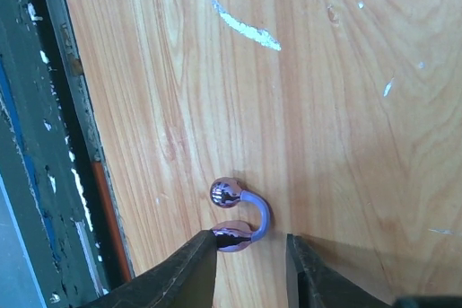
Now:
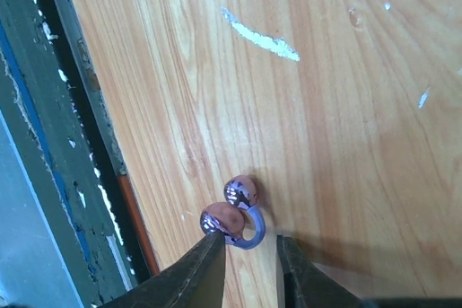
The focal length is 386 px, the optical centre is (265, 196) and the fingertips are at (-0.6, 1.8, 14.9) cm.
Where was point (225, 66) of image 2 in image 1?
[211, 53]
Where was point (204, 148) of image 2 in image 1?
[185, 131]
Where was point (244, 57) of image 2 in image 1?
[229, 46]
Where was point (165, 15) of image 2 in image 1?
[156, 3]
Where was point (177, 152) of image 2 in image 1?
[156, 135]
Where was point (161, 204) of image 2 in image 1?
[136, 188]
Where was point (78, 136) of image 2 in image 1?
[55, 119]
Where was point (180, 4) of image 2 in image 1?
out of view
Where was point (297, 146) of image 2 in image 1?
[274, 131]
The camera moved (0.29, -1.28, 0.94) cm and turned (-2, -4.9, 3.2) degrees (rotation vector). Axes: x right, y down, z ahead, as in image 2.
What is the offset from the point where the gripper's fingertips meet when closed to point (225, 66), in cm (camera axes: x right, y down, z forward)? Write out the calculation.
Same point in image 1: (211, 53)
Lens distortion: small
Corrected for the turn = (211, 53) rotated by (2, 4.9, -3.2) degrees = (236, 41)
Shift in y = 41 - 66 = -25 px
Pixels from centre = 41 - 196 = -155 px
Depth = (focal length * move down - pixels from centre * move ahead) / shift = (386 * (-1.28) - (-155) * 0.94) / (-25) = (-494.08 - (-145.7)) / (-25) = -348.38 / (-25) = 13.9 cm
Right of the camera = (x - centre x) * depth / focal length = (225 - 265) * 13.9 / 386 = -1.4 cm
Down from the camera = (y - centre y) * depth / focal length = (66 - 196) * 13.9 / 386 = -4.7 cm
Offset = (right, down, depth) - fingertips = (-1.4, -4.7, 13.9) - (-0.6, 1.8, 14.9) = (-0.8, -6.5, -1.0) cm
Is that point where the fingertips would close? no
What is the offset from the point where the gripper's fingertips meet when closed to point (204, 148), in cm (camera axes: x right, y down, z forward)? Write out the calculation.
Same point in image 1: (185, 131)
Lens distortion: small
Corrected for the turn = (185, 131) rotated by (2, 4.9, -3.2) degrees = (215, 122)
Shift in y = 122 - 148 = -26 px
Pixels from centre = 122 - 196 = -74 px
Depth = (focal length * move down - pixels from centre * move ahead) / shift = (386 * (-1.28) - (-74) * 0.94) / (-26) = (-494.08 - (-69.56)) / (-26) = -424.52 / (-26) = 16.3 cm
Right of the camera = (x - centre x) * depth / focal length = (204 - 265) * 16.3 / 386 = -2.6 cm
Down from the camera = (y - centre y) * depth / focal length = (148 - 196) * 16.3 / 386 = -2.0 cm
Offset = (right, down, depth) - fingertips = (-2.6, -2.0, 16.3) - (-0.6, 1.8, 14.9) = (-2.0, -3.8, 1.4) cm
Is that point where the fingertips would close? no
